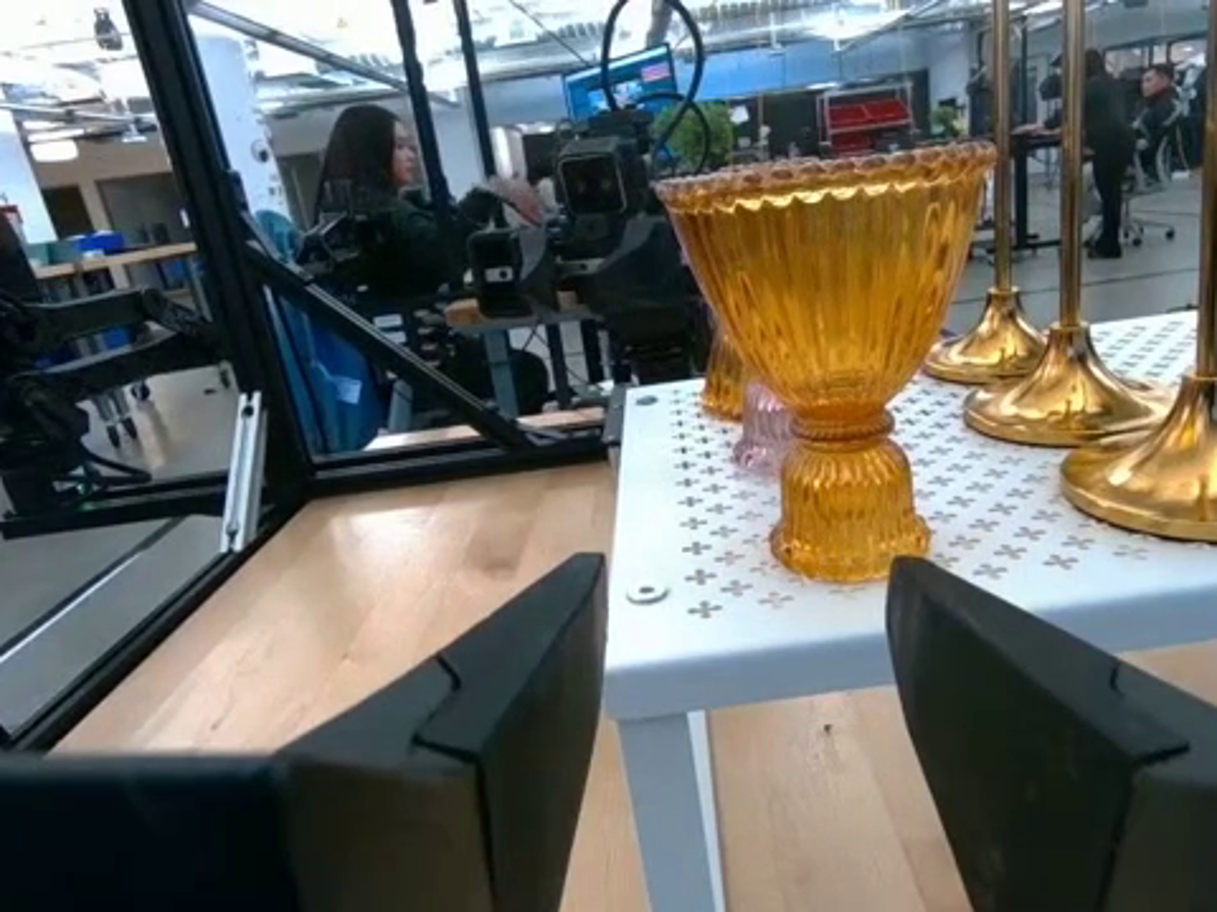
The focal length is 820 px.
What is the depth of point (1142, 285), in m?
4.60
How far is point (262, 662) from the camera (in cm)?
49.5
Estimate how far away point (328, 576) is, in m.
0.60
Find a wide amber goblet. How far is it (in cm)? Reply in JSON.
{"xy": [825, 241], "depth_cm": 15.8}
